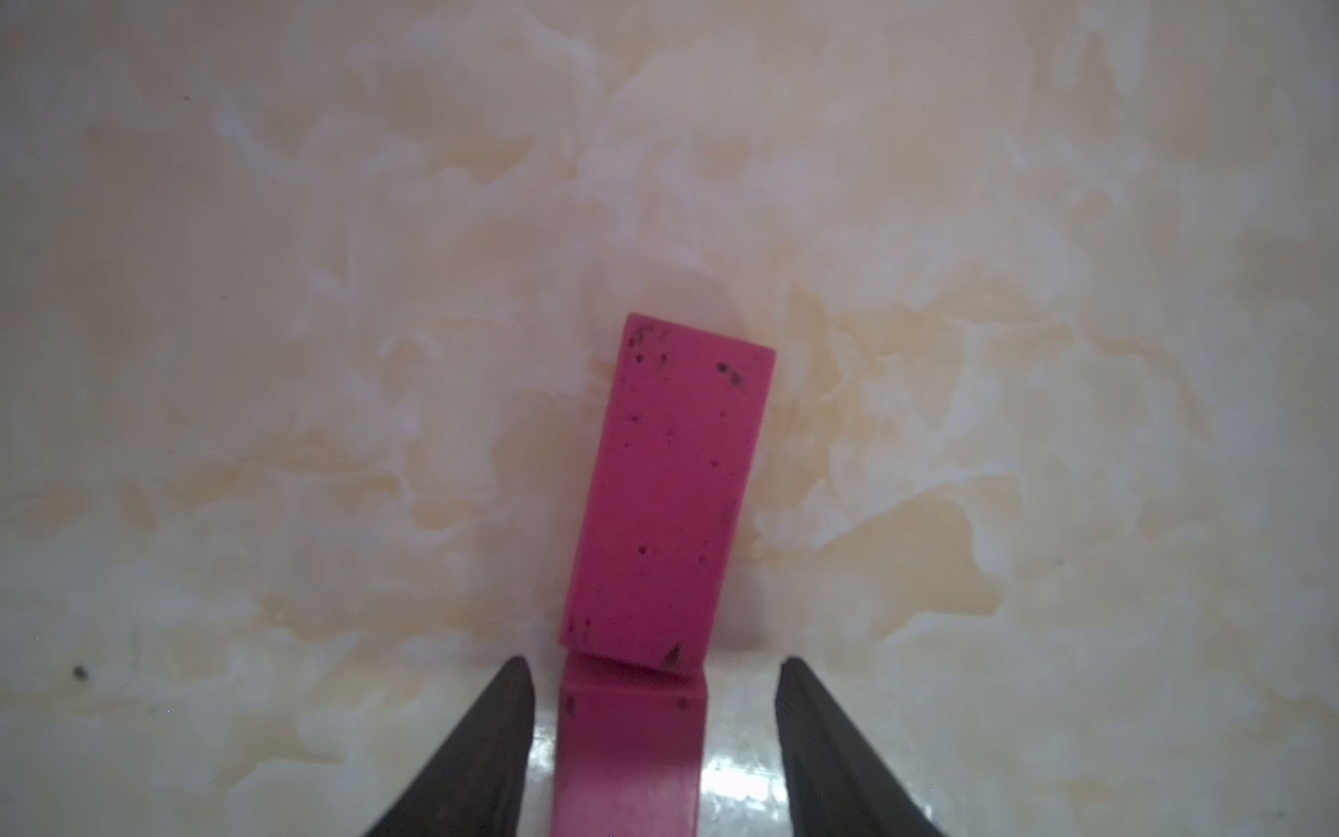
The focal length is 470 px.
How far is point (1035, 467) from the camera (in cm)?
10.3
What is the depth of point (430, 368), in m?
0.098
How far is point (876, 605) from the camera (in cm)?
10.4
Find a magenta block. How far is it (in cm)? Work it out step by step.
Location: (629, 752)
Endpoints: (556, 745), (702, 755)
Span in the image = √((702 − 556)² + (755 − 745)²) = 146 px
Real span ≈ 2.5 cm
Depth = focal length × real span ÷ span in the image = 470 × 2.5 ÷ 146 = 8.0 cm
